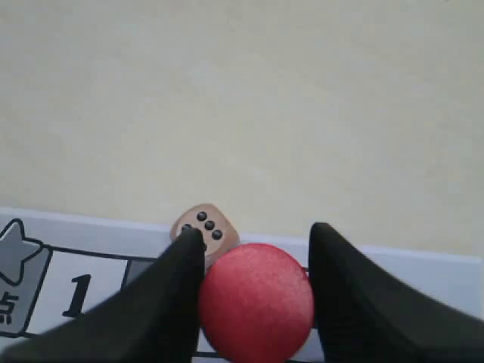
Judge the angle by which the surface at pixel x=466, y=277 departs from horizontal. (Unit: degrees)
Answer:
around 0°
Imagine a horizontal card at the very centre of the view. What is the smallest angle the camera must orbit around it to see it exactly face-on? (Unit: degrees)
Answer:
around 23°
